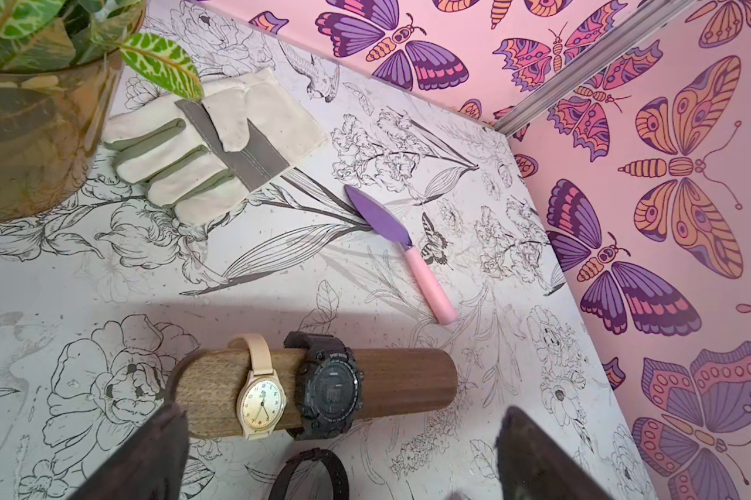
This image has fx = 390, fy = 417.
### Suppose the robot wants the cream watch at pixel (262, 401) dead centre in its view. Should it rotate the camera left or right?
left

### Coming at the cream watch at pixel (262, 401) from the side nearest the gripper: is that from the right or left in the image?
right

